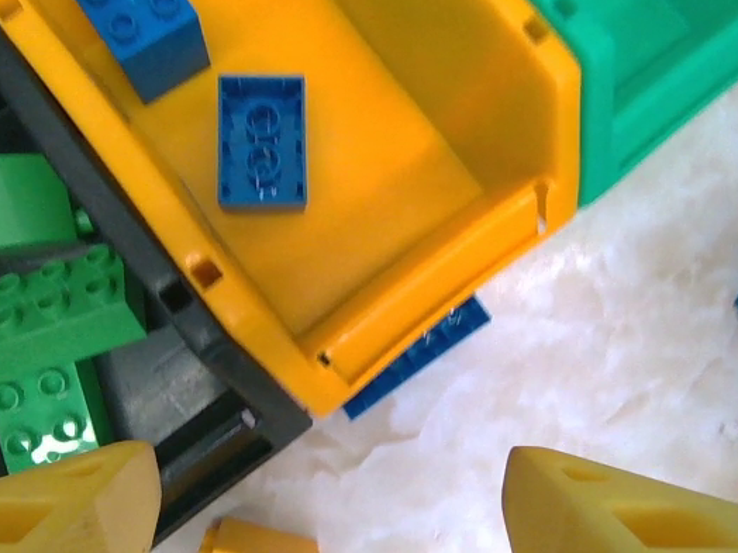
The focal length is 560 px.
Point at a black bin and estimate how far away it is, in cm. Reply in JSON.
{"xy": [224, 442], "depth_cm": 17.5}
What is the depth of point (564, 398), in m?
0.23
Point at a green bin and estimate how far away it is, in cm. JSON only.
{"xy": [675, 83], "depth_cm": 19.3}
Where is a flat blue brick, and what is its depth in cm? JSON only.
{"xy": [428, 344], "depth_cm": 20.6}
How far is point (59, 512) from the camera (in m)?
0.07
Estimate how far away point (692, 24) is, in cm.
24.0
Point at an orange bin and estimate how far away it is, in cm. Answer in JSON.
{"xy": [520, 111], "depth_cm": 17.5}
